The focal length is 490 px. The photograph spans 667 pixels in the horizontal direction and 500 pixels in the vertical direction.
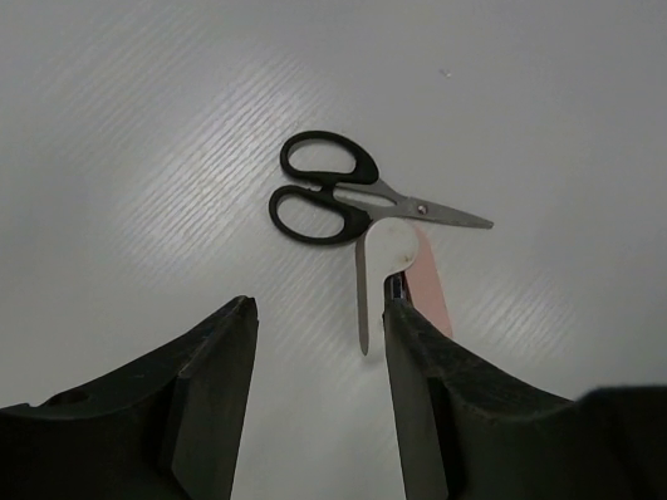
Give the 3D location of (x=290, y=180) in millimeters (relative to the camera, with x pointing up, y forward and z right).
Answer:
(35, 251, -22)

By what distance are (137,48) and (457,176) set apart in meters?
0.179

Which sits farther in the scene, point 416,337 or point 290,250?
point 290,250

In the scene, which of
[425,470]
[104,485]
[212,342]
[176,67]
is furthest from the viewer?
[176,67]

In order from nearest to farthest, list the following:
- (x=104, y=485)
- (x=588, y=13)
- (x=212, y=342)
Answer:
1. (x=104, y=485)
2. (x=212, y=342)
3. (x=588, y=13)

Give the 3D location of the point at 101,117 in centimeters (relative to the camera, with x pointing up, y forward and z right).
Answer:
(6.6, 24.5, -11.6)

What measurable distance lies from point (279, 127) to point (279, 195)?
3.7 centimetres

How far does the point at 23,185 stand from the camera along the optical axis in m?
0.237

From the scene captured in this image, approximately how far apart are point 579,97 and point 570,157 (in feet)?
0.119

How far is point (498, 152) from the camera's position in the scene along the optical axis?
264 millimetres

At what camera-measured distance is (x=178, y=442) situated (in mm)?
80

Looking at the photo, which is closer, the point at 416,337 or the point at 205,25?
the point at 416,337

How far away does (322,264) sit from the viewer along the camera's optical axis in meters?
0.247

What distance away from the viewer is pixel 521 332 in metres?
0.253

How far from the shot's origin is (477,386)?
0.260 feet

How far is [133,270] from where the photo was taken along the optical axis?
0.779ft

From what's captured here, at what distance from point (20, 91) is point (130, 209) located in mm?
81

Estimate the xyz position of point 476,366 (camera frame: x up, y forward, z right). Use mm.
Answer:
(-22, 91, 27)

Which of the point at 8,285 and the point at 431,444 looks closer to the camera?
the point at 431,444

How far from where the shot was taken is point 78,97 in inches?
9.66

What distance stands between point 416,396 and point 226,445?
0.159ft

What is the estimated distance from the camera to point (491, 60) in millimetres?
271

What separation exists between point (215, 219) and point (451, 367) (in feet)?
0.585
